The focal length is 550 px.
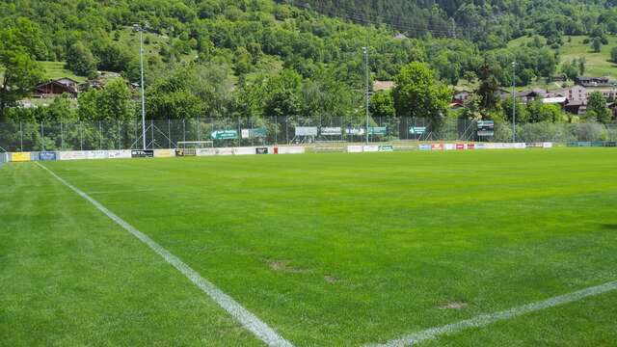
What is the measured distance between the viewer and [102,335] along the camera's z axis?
516cm

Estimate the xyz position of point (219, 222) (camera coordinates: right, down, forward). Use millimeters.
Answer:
(-1954, 1067, 12117)

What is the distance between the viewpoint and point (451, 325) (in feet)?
17.3

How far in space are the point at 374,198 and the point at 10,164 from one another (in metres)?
45.3

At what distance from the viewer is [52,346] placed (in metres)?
4.93

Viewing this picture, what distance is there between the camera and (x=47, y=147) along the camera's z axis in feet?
218

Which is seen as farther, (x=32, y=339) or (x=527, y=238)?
(x=527, y=238)

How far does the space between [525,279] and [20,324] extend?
228 inches

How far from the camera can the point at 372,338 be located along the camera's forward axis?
4.96 metres

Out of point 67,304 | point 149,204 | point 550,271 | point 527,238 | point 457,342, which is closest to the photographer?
point 457,342

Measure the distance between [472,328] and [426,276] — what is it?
196cm

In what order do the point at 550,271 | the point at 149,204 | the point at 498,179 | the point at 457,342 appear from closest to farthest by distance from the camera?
the point at 457,342, the point at 550,271, the point at 149,204, the point at 498,179

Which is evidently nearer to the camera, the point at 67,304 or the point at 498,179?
the point at 67,304

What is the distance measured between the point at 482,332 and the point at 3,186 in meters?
23.6

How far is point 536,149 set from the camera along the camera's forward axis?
256 ft

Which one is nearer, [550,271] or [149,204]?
[550,271]

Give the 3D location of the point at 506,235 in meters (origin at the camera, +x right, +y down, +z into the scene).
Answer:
(3.57, 1.12, 9.98)

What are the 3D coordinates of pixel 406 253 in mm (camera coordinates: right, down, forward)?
(1504, 1237, 8500)

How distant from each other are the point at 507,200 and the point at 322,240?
763 centimetres

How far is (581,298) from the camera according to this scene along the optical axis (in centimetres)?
613

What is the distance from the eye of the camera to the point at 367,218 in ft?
40.8

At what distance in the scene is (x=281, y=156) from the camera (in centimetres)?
6000

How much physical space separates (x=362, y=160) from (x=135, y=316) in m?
41.0
